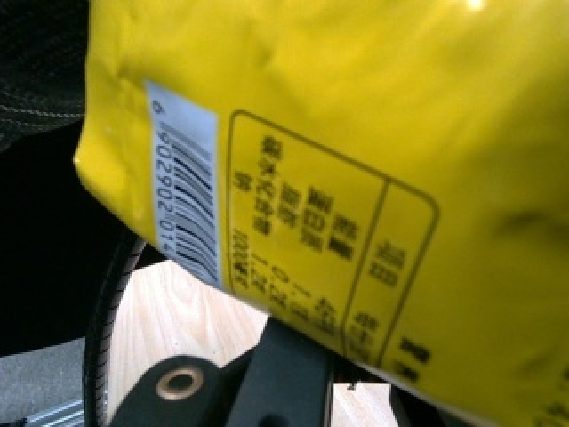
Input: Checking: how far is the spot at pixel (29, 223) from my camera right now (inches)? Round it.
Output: 36 inches
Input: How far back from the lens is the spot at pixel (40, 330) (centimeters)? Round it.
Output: 110 centimeters
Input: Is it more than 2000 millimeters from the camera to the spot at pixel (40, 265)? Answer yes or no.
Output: no
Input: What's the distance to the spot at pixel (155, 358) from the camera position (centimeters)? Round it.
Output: 29 centimeters
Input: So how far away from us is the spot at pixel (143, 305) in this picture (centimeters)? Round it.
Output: 35 centimeters
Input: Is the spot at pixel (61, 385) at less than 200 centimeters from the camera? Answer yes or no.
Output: yes
